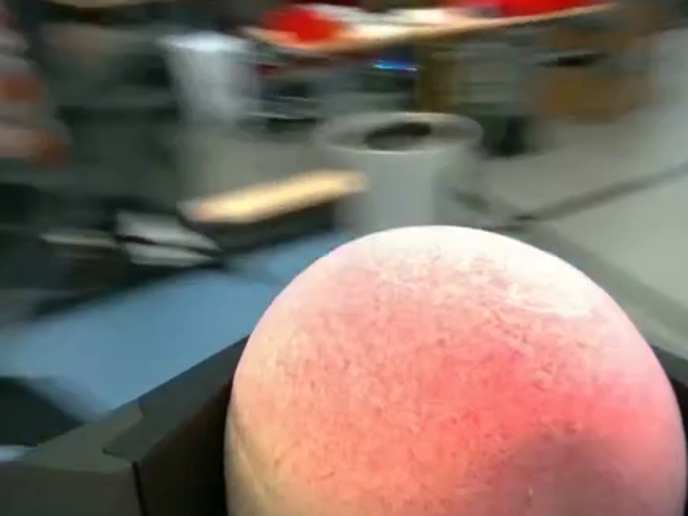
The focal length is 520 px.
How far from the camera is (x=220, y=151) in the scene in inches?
130.38

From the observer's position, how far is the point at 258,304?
52.5 cm

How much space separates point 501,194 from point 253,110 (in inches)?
70.56

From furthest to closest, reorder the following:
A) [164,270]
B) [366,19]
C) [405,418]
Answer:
[366,19], [164,270], [405,418]

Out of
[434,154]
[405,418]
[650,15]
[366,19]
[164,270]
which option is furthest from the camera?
[650,15]

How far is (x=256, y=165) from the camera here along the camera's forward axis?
9.953 ft

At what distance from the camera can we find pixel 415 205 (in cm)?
50.8

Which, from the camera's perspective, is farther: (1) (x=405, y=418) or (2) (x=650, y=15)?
(2) (x=650, y=15)

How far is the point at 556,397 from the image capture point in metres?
0.060

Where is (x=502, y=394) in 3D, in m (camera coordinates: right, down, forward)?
(0.019, 0.017, 0.061)

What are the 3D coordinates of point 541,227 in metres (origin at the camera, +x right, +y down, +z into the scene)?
(0.884, -0.135, 2.239)

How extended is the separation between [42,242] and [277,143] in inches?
126.52

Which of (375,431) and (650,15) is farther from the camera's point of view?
(650,15)

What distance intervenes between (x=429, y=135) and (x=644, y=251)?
1.851 m

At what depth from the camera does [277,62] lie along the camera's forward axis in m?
3.334

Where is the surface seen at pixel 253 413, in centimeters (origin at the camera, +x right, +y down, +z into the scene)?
(-1.2, 2.1, 7.0)

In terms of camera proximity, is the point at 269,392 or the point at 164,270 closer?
the point at 269,392

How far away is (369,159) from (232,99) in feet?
10.253

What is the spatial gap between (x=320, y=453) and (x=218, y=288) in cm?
51.3

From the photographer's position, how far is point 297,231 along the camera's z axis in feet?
2.024

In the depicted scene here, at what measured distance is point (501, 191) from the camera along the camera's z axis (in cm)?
253.2

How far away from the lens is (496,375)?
0.062m

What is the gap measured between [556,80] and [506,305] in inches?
150.31
